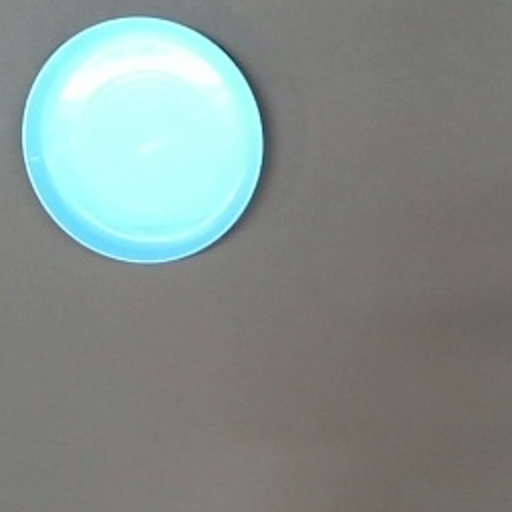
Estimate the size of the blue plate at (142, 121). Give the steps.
Actual size ≈ 18.5 cm
Edge pixels: (143, 19), (143, 263)
Size in pixels = 263 - 19 = 244 px
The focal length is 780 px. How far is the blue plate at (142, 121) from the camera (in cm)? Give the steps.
Depth = focal length · actual size / size in pixels = 780 · 18.5 / 244 = 59.1 cm
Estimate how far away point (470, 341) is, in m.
0.635
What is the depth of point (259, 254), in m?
0.627
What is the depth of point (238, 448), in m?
0.661
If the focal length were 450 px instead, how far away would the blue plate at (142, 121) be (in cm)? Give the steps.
Depth = focal length · actual size / size in pixels = 450 · 18.5 / 244 = 34.1 cm
